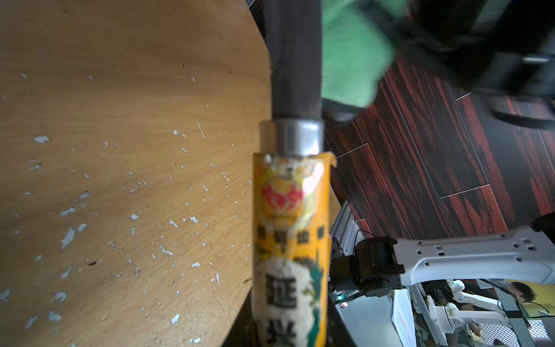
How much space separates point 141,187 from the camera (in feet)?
0.694

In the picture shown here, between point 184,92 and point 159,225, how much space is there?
19.3 centimetres

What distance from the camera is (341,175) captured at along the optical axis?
0.665 meters

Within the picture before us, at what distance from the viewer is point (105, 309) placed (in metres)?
0.160

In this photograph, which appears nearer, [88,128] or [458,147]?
[88,128]

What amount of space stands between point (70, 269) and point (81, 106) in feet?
0.473

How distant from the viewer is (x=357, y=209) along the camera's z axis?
0.676 metres

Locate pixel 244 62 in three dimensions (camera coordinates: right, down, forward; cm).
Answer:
(-9.7, -25.8, 47.3)

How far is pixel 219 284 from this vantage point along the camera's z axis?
9.52 inches

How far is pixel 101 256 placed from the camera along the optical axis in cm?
16.9

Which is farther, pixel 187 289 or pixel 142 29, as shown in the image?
pixel 142 29

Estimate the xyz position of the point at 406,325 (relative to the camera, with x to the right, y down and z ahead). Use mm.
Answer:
(437, 499, 692)

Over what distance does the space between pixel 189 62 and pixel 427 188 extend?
66.6 centimetres

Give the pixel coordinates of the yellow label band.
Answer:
(288, 240)

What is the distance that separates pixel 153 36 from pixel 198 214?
10.30 inches

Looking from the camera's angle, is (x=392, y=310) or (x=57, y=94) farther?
(x=392, y=310)

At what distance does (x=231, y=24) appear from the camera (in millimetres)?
492

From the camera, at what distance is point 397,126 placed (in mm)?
556

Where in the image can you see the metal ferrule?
(300, 138)
